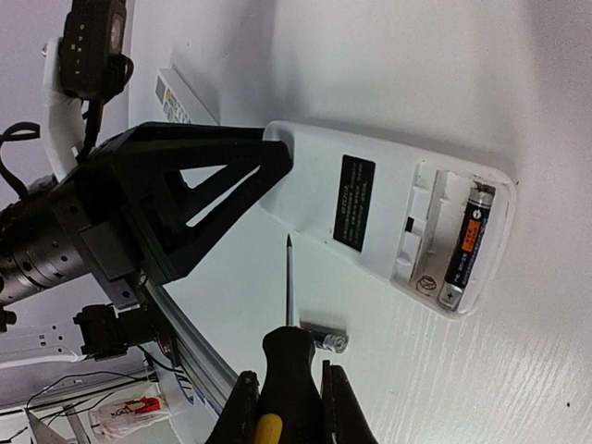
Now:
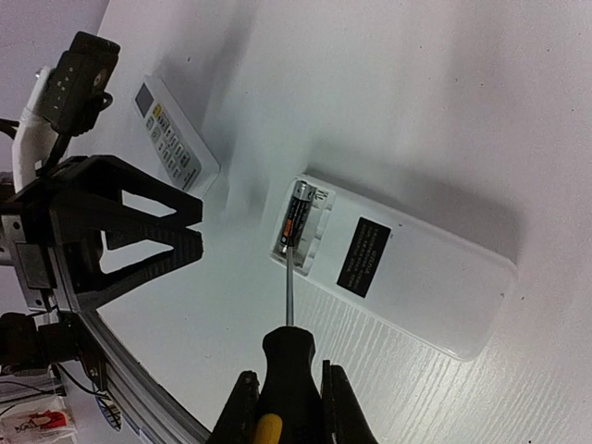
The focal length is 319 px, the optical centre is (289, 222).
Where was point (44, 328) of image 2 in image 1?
[124, 315]
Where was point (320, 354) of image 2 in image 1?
[318, 291]
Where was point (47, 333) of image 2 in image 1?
[126, 319]
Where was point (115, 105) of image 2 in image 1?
[150, 104]
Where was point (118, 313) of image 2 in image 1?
[180, 288]
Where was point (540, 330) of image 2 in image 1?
[556, 228]
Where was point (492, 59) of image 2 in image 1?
out of view
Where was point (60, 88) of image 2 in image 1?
moved
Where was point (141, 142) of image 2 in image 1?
hidden
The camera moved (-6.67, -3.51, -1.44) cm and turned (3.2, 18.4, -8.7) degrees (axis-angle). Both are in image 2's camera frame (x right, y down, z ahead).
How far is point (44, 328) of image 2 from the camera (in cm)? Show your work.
In image 1: (124, 315)
Lens distortion: too large to triangulate
Depth ≈ 36.0 cm
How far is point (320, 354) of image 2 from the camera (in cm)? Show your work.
In image 1: (318, 291)
Lens distortion: too large to triangulate
Depth ≈ 18.7 cm
